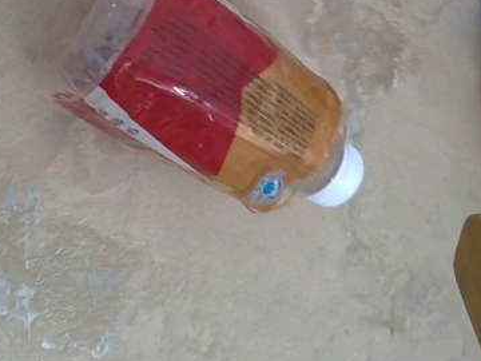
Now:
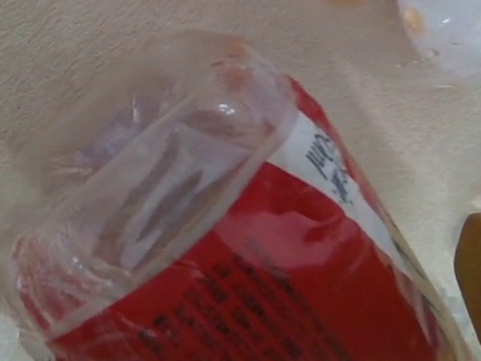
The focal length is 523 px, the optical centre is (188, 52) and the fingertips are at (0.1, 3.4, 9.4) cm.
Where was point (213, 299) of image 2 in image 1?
[162, 40]
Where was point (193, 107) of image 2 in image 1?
out of view
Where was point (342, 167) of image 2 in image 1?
out of view
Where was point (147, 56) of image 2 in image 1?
out of view
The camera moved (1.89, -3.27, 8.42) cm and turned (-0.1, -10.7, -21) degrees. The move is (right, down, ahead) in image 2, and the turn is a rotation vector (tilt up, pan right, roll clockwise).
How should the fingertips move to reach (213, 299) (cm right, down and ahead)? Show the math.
In image 1: (162, 40)
Lens distortion: small
With the camera's turn undone = (162, 40) rotated by (0.1, 10.7, 21) degrees = (264, 48)
Disparity in y = 48 - 299 = -251 px
Pixels from centre = 48 - 52 = -4 px
Depth = (focal length · move down - pixels from centre · move ahead) / disparity = (523 · (-3.27) - (-4) · 8.42) / (-251) = (-1710.21 - (-33.68)) / (-251) = -1676.53 / (-251) = 6.7 cm
Right of the camera = (x - centre x) · depth / focal length = (213 - 188) · 6.7 / 523 = 0.3 cm
Down from the camera = (y - centre y) · depth / focal length = (299 - 52) · 6.7 / 523 = 3.2 cm
Offset = (right, down, depth) - fingertips = (0.3, 3.2, 6.7) - (0.1, 3.4, 9.4) = (0.2, -0.2, -2.7) cm
Would closing now pinch that exact spot? maybe
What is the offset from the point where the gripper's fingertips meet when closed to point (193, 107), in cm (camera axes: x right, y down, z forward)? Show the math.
In image 1: out of view, so can't triangulate
Estimated depth ≈ 7.6 cm
Right of the camera = (x - centre x) · depth / focal length = (193 - 188) · 7.6 / 523 = 0.1 cm
Down from the camera = (y - centre y) · depth / focal length = (107 - 52) · 7.6 / 523 = 0.8 cm
Offset = (right, down, depth) - fingertips = (0.1, 0.8, 7.6) - (0.1, 3.4, 9.4) = (0.0, -2.6, -1.8) cm
Would closing now pinch that exact spot? no
